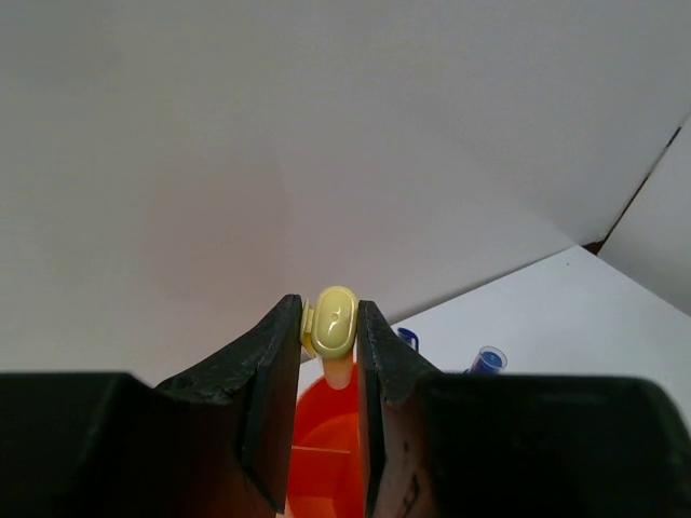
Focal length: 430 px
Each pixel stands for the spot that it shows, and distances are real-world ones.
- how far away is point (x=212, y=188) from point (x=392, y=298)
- approximately 25.3 centimeters
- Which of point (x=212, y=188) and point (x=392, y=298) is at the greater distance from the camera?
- point (x=392, y=298)
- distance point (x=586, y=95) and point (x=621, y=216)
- approximately 35.8 centimeters
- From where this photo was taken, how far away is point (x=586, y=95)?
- approximately 40.8 centimeters
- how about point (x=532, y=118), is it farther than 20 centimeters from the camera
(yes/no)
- yes
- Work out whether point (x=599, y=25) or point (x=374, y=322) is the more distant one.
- point (x=599, y=25)
